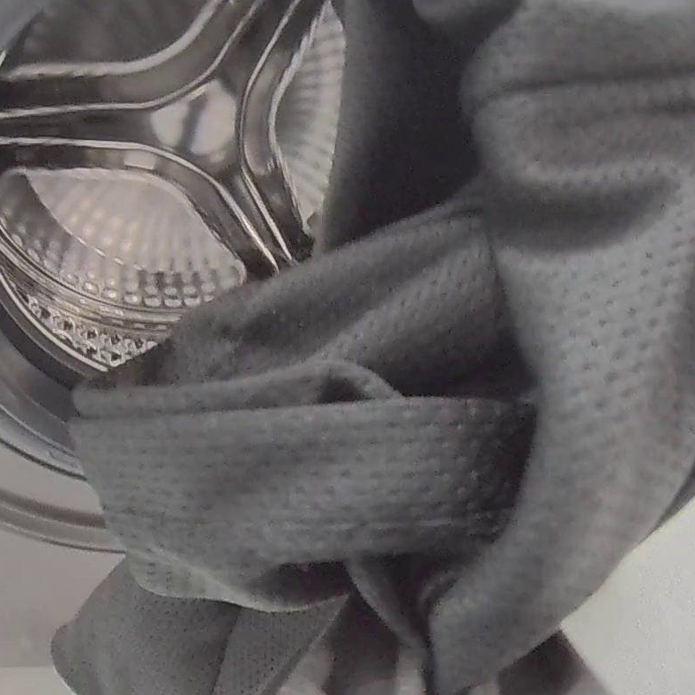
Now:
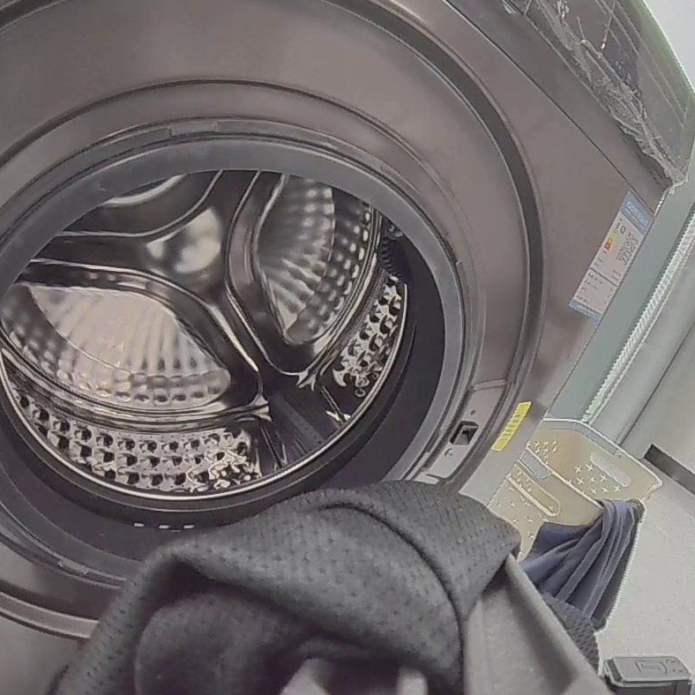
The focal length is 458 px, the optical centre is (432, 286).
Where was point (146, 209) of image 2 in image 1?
[153, 76]
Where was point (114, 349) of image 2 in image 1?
[122, 248]
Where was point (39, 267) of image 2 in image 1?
[39, 149]
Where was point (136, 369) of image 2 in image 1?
[145, 267]
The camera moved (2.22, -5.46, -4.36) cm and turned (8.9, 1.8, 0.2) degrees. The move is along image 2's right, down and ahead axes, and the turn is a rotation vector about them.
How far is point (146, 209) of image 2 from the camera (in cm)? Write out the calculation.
Match in image 1: (153, 76)
Lens distortion: too large to triangulate
Estimated depth ≈ 42.2 cm
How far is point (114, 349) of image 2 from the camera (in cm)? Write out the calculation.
Match in image 1: (122, 248)
Lens distortion: too large to triangulate
Estimated depth ≈ 45.9 cm
